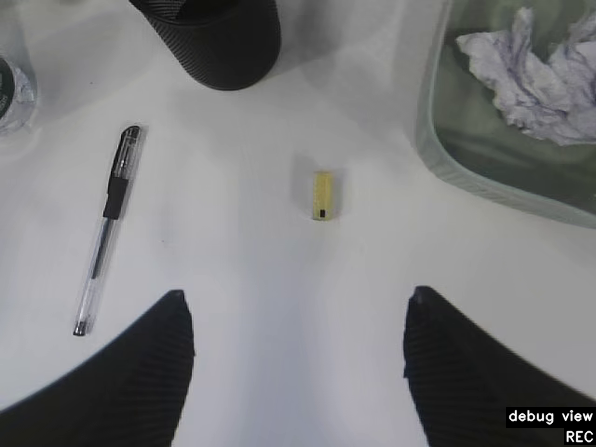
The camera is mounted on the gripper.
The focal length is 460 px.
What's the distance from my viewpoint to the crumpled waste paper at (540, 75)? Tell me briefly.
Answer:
About 29.1 cm.
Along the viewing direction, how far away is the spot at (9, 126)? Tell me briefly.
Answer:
Depth: 32.9 cm.
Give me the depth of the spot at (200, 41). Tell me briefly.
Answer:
About 25.7 cm.
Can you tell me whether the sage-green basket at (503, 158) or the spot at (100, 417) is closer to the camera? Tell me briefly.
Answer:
Going with the spot at (100, 417).
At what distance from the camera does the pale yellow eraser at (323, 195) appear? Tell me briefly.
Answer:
30.3 cm, roughly.
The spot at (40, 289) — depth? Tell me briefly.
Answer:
33.0 cm, roughly.
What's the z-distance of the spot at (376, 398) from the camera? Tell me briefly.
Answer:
30.9 cm, roughly.
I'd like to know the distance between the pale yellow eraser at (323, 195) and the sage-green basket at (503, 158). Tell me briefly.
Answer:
Looks like 12.9 cm.
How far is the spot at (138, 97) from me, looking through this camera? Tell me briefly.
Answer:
Approximately 34.1 cm.
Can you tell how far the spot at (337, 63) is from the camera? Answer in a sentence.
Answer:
It's 33.5 cm away.
